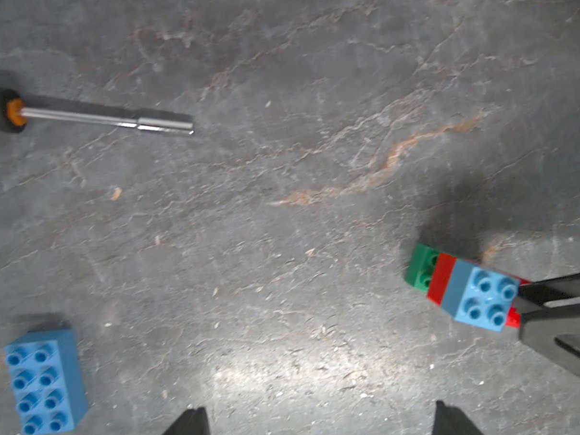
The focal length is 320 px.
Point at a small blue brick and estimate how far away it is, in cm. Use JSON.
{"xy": [479, 296], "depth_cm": 18.5}
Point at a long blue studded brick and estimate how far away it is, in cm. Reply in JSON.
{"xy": [46, 384], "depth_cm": 21.5}
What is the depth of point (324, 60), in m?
0.227
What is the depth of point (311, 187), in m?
0.240
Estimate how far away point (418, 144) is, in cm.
24.7
